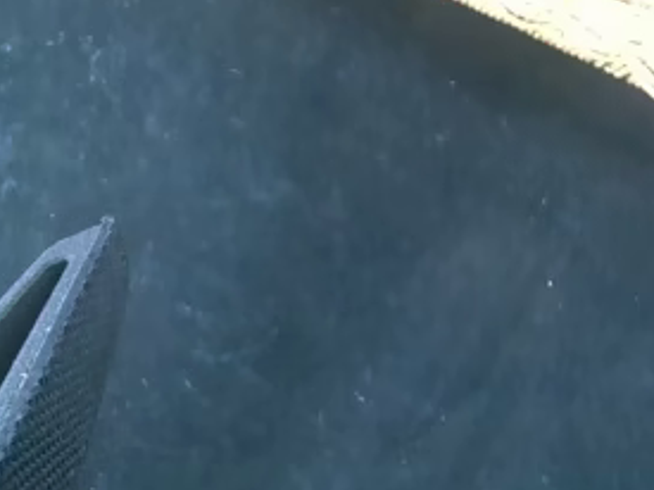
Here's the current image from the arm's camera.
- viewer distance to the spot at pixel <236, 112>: 0.298 m
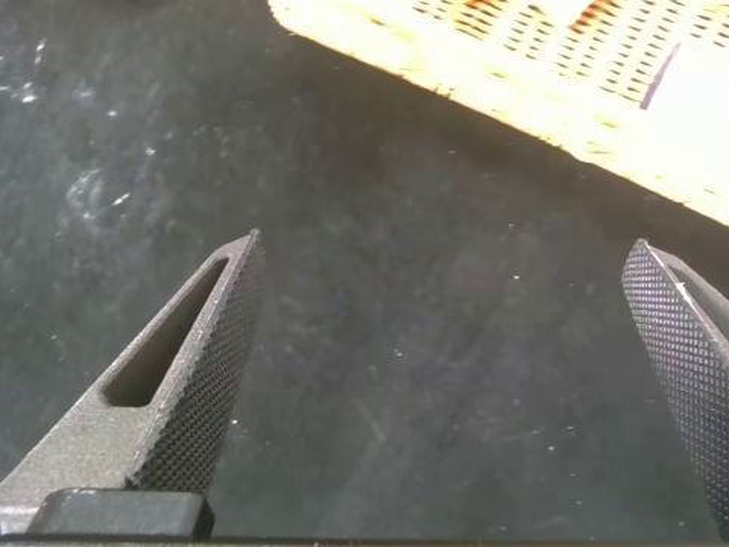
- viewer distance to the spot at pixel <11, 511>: 0.072 m
